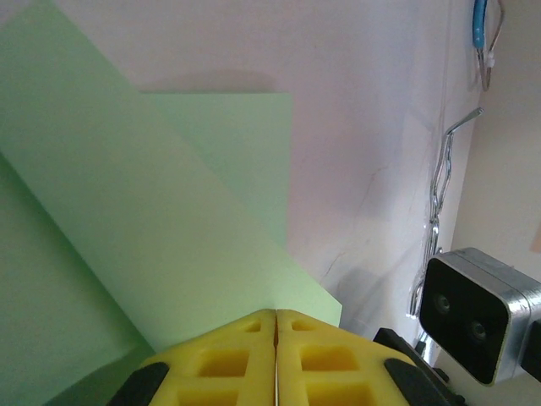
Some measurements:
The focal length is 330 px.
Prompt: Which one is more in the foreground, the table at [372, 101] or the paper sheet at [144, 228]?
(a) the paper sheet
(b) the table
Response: a

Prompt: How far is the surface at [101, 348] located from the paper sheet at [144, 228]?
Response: 29 mm

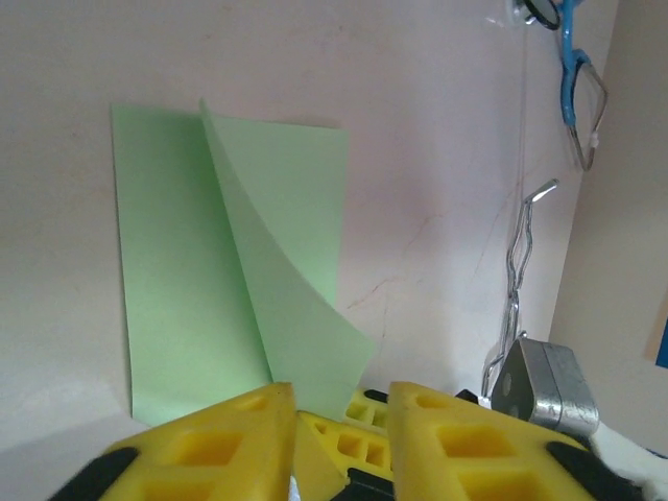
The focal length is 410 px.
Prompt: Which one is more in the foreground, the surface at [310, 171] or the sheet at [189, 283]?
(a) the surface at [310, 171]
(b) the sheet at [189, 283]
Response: b

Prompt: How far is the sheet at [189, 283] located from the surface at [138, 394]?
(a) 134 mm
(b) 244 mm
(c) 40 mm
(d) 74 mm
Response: c

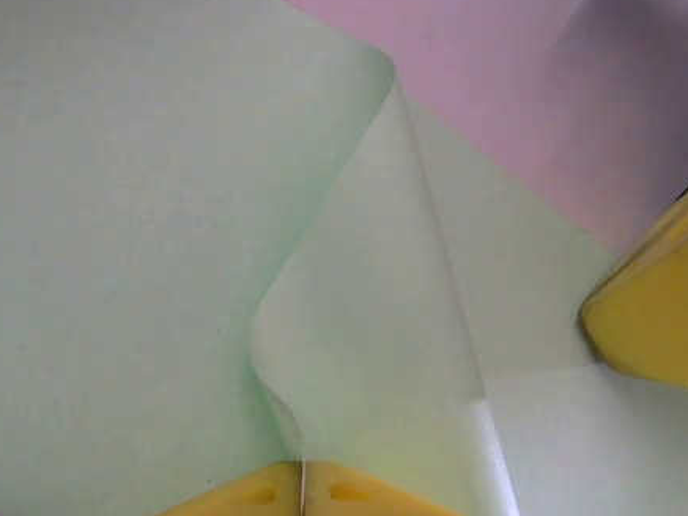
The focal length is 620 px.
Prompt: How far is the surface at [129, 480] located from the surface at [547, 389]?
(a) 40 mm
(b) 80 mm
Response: b

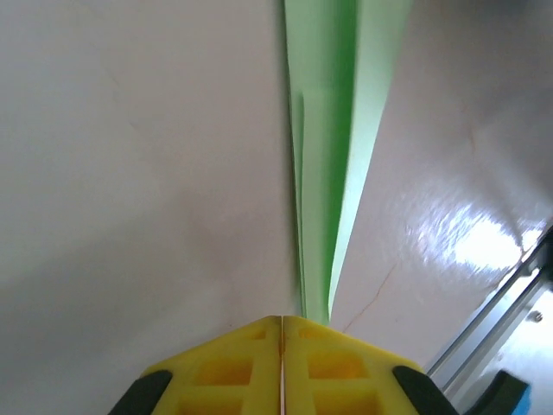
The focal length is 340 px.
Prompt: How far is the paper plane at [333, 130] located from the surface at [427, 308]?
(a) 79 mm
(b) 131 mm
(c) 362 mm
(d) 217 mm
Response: b

